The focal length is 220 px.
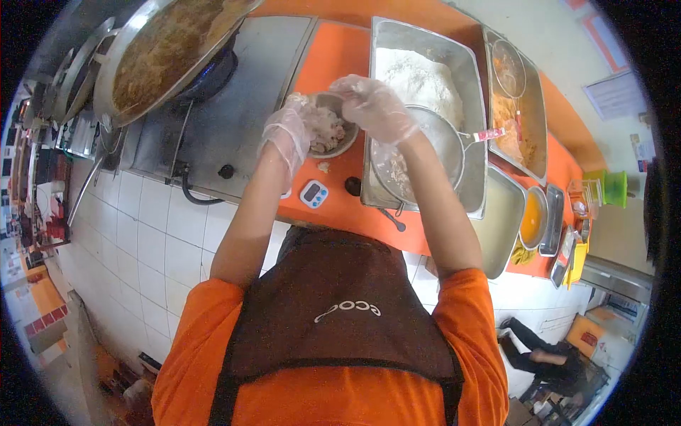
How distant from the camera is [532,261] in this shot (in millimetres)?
642

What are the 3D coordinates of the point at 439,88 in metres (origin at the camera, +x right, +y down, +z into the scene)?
(0.334, -0.370, 0.517)

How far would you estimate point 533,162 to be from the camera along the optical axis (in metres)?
0.533

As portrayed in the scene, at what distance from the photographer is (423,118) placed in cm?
46.5

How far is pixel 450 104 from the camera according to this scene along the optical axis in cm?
53.6

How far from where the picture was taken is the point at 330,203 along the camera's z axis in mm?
573

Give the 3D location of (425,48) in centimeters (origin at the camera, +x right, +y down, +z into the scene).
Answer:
(30.9, -51.8, 49.5)

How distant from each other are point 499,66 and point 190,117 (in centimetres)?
118.1

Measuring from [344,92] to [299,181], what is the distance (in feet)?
0.989

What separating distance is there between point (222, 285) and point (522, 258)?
3.464ft

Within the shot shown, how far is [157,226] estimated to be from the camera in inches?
56.80

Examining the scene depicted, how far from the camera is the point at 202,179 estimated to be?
56.4cm

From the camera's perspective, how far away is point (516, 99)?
520mm

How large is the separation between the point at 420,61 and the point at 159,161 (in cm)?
90.7

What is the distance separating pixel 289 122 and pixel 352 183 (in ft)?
0.861

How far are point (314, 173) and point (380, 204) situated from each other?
0.209 metres

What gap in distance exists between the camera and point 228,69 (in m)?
0.549

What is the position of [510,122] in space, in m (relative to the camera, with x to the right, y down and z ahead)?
(0.683, -0.334, 0.548)
